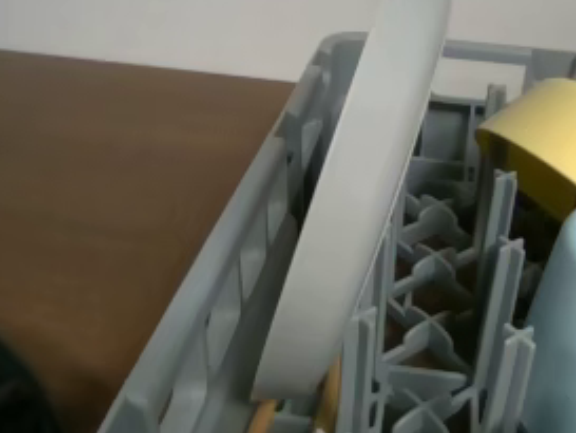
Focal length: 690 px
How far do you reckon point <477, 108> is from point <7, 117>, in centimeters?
Around 38 cm, point to point.
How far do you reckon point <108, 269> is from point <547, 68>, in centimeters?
Around 30 cm, point to point.
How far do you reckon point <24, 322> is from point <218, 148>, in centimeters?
Around 21 cm, point to point.
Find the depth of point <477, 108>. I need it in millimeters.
The camera is 467 mm from point <477, 108>.
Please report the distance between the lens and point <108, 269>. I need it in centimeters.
Looks like 41 cm.
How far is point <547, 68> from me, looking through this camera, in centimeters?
Roughly 44 cm.
